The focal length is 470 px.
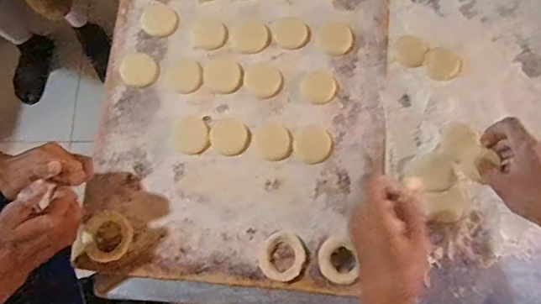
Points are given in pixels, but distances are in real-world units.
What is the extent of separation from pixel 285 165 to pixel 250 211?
8.2 centimetres

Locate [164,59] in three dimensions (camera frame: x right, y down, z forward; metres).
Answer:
(-0.161, -0.141, 0.714)

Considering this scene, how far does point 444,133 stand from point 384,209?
226mm

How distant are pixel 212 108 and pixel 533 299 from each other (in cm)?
50.8

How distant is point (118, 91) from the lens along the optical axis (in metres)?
0.710

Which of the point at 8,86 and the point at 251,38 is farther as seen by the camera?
the point at 8,86

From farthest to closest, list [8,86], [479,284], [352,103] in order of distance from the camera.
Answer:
[8,86] → [352,103] → [479,284]

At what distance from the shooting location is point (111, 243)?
0.649 metres

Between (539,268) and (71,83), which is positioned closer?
(539,268)

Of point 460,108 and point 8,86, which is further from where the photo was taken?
point 8,86

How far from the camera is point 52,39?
1.643m

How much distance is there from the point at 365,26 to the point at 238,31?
0.635ft

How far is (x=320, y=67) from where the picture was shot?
27.87 inches

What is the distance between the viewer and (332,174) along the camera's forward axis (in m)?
0.668

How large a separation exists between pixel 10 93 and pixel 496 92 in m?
1.573

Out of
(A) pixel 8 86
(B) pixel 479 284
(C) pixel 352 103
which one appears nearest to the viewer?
(B) pixel 479 284

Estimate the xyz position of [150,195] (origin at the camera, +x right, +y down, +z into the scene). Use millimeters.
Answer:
(-170, 61, 669)

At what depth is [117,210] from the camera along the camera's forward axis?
66.3 cm

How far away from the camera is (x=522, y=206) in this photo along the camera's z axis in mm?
565

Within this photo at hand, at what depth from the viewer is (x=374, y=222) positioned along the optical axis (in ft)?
1.650

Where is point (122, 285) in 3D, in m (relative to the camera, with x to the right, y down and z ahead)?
(-0.203, 0.182, 0.644)

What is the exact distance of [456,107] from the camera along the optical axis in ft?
2.225

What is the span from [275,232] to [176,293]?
158 mm
